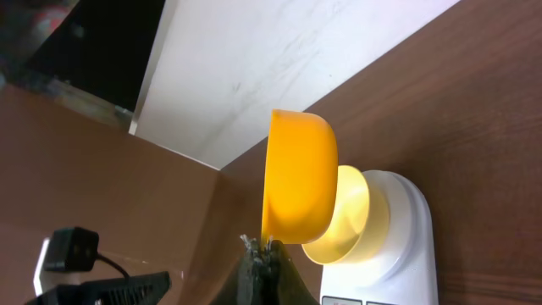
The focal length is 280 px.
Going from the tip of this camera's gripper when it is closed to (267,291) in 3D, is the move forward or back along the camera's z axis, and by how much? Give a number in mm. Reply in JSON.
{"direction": "back", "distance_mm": 27}

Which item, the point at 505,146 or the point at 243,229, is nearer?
the point at 505,146

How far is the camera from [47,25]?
0.987 meters

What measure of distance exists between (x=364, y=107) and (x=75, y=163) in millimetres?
929

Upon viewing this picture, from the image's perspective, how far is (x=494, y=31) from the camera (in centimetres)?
33.8

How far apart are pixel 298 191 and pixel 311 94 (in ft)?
1.886

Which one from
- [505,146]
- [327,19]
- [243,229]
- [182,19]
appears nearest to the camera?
[505,146]

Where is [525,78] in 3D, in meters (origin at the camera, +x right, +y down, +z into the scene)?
(0.268, -0.077, 0.285)

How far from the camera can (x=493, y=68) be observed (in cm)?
32.0

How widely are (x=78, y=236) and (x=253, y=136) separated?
616 mm

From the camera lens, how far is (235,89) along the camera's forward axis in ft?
2.269

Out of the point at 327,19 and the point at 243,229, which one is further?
the point at 243,229

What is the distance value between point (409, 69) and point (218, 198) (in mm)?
756

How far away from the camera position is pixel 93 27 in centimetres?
92.1

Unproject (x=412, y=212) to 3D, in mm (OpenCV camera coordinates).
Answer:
(155, 65, 294)

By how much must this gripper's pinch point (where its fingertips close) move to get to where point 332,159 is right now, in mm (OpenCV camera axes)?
(25, -32, 13)

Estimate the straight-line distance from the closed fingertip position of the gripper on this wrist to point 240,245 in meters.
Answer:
0.637

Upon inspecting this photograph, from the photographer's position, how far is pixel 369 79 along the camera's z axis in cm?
52.1

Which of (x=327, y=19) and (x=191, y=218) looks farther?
(x=191, y=218)

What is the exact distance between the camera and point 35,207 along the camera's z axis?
82.3 cm

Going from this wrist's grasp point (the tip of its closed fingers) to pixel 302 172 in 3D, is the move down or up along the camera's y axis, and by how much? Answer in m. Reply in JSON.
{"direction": "up", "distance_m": 0.027}

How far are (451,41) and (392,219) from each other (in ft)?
0.914

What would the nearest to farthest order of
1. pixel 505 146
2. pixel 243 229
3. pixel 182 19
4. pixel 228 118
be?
pixel 505 146
pixel 182 19
pixel 243 229
pixel 228 118

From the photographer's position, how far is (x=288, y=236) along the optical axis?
10.4 centimetres

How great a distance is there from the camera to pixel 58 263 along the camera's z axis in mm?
269

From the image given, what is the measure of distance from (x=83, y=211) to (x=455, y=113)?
1.016 meters

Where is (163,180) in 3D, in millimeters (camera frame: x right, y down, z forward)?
(-397, 105, 1032)
